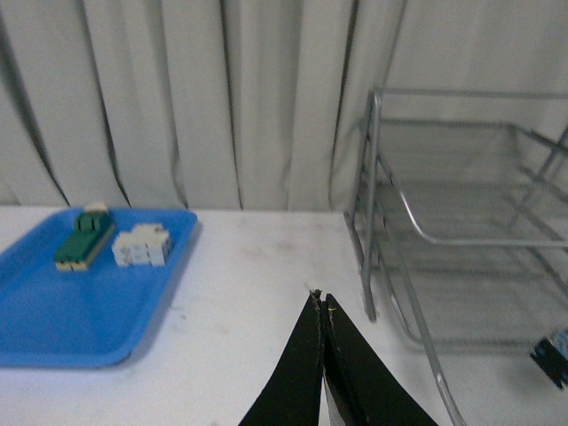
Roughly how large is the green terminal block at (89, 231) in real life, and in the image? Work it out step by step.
Real span ≈ 11.0 cm
Edges: (63, 270), (104, 210)
Span in pixels = √((104 − 63)² + (270 − 210)²) = 73 px
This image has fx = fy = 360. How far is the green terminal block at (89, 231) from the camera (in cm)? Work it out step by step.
Distance from the camera = focal length × real span ÷ span in pixels = 360 × 11.0 ÷ 73 = 54.2 cm
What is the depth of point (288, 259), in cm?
56.2
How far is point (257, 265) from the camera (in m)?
0.547
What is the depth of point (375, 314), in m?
0.453
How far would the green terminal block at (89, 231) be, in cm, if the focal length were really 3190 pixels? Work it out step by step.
Distance from the camera = focal length × real span ÷ span in pixels = 3190 × 11.0 ÷ 73 = 480.7 cm
